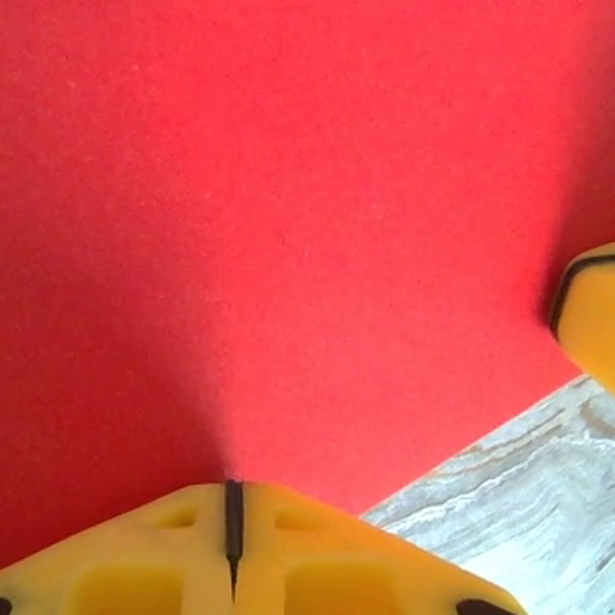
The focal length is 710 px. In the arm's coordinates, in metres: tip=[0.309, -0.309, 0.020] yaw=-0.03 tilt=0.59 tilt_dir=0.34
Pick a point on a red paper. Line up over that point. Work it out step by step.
Red paper: pixel (178, 151)
Where the gripper would land: (216, 510)
Offset right in the picture ≈ -0.006 m
Offset up in the picture ≈ 0.050 m
Picture right, in the arm's axes = (cos(yaw), sin(yaw)) = (cos(-0.03), sin(-0.03)) = (1.000, -0.030)
Picture up, in the arm's axes = (-sin(yaw), cos(yaw)) = (0.030, 1.000)
Move = offset right × picture right + offset up × picture up = -0.006 × (1.000, -0.030) + 0.050 × (0.030, 1.000) = (-0.005, 0.050) m
Target = tip + move = (0.309, -0.309) + (-0.005, 0.050) = (0.304, -0.259) m
Length of the move = √((-0.005)² + 0.050²) = 0.050 m
Lined up already (within 0.02 m)? 0.050 ≥ 0.02, so no
